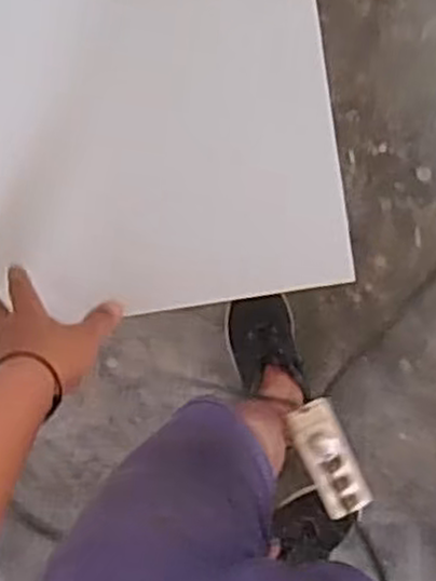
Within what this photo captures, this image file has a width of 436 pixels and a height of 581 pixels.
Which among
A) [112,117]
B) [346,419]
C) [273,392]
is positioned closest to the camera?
[112,117]

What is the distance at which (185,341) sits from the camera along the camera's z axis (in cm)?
127.1

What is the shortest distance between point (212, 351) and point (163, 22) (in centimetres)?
67.3

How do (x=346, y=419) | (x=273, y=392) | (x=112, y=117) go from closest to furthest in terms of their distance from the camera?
(x=112, y=117)
(x=273, y=392)
(x=346, y=419)

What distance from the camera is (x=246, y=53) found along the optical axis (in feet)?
2.35

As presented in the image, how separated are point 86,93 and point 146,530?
368 mm

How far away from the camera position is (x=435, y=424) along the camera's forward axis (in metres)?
1.27

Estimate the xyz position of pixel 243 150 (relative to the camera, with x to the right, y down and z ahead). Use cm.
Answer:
(2.3, -12.1, 71.7)

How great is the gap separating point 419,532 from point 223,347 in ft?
1.43

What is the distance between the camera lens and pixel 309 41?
709mm

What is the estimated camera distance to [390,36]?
1301 millimetres

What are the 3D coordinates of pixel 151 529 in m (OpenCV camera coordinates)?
(-0.048, 0.173, 0.577)

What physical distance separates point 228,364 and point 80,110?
66.3 cm

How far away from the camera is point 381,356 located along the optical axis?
4.191 feet

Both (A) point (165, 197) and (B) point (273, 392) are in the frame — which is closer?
(A) point (165, 197)

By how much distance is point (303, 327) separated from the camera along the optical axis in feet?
4.09

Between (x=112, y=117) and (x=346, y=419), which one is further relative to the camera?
(x=346, y=419)

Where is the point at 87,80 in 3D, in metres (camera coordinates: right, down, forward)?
(-0.109, -0.175, 0.707)

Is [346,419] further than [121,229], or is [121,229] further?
[346,419]

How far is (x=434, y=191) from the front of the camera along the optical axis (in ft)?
4.23

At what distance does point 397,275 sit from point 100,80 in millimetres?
710

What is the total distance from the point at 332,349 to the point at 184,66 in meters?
0.64

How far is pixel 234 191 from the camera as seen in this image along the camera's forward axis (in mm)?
719
